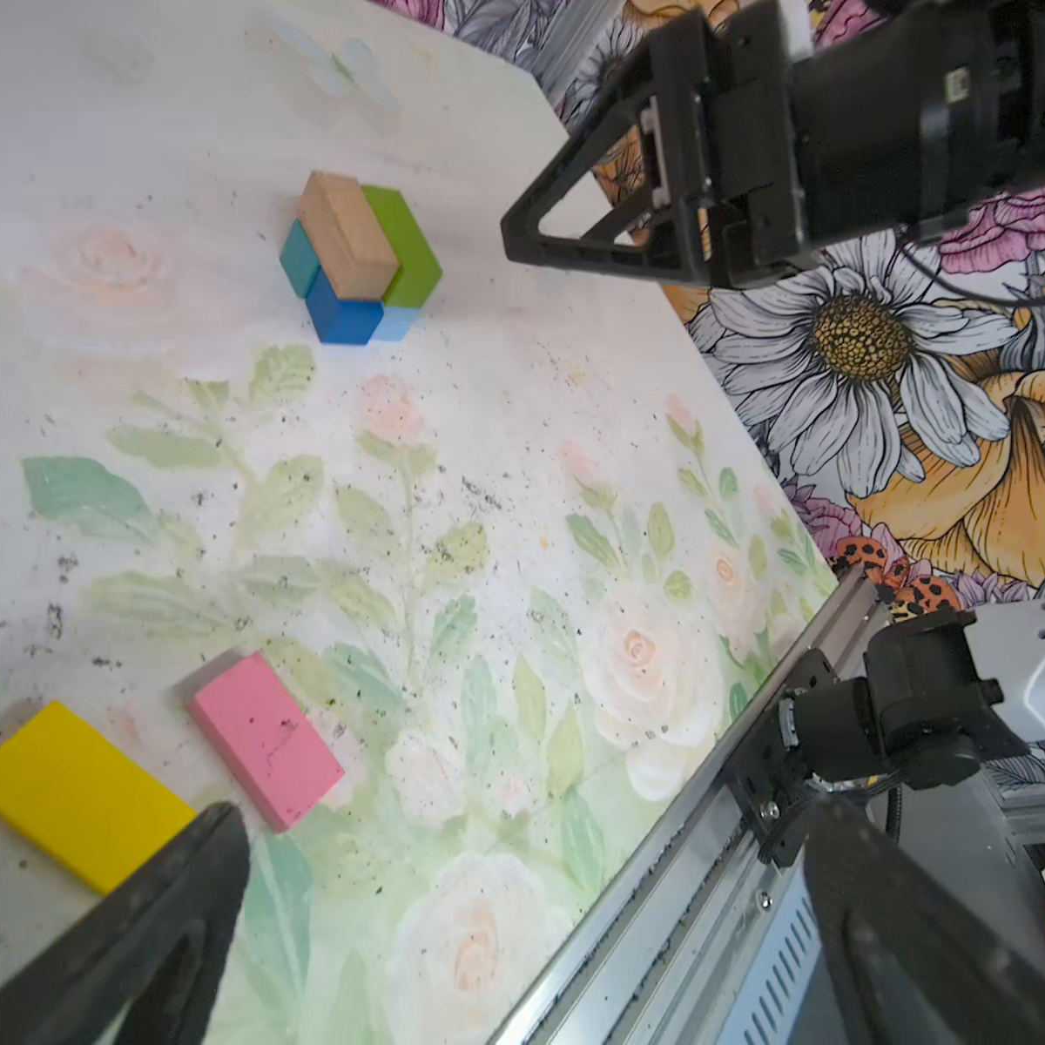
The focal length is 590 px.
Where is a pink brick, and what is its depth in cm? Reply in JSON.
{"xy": [265, 737], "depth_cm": 22.9}
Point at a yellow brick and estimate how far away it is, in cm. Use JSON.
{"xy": [77, 795], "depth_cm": 18.9}
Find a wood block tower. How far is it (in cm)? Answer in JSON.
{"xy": [353, 258], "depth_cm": 31.6}
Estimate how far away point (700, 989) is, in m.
0.316
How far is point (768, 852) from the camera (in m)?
0.384
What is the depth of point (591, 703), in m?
0.357
